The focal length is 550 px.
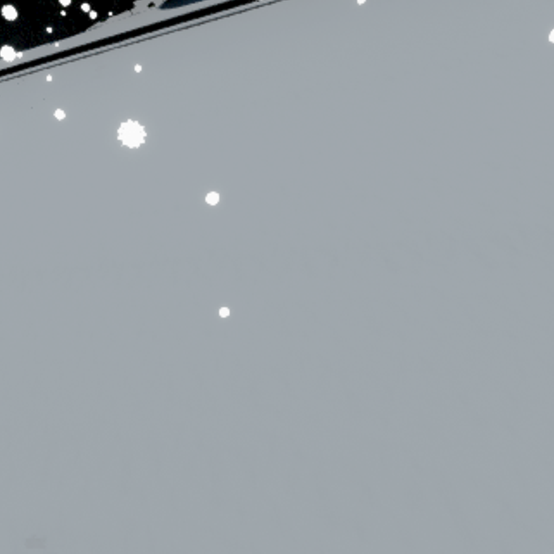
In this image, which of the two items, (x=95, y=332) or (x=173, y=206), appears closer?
(x=95, y=332)

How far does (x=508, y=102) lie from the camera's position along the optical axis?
5.51m

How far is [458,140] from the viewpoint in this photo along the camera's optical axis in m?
5.21

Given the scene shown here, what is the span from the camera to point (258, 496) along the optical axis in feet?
9.36

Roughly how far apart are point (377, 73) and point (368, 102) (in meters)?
0.92

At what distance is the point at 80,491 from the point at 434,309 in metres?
2.46

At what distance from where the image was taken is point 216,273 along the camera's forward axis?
15.5ft

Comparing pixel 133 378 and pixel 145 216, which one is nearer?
pixel 133 378

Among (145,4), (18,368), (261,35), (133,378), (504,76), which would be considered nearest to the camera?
(133,378)

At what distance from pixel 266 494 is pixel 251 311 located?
156 cm

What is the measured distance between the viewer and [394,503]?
259cm

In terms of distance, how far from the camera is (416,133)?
221 inches

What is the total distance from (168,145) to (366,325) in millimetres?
5068

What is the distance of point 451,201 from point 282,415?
7.60 feet

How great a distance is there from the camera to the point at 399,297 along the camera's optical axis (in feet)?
12.3

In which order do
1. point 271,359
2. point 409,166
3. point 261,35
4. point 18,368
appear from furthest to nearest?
point 261,35 → point 409,166 → point 18,368 → point 271,359

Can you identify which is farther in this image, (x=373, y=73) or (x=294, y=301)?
(x=373, y=73)

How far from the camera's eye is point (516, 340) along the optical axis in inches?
123

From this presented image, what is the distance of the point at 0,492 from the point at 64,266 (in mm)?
2775

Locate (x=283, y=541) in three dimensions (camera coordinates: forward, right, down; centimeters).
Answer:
(261, 3, 128)

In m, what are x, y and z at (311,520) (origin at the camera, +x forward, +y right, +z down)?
(2.65, 0.17, 1.20)

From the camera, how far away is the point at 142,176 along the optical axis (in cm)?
710

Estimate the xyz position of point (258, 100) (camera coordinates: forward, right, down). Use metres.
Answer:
(8.01, -0.27, -2.49)
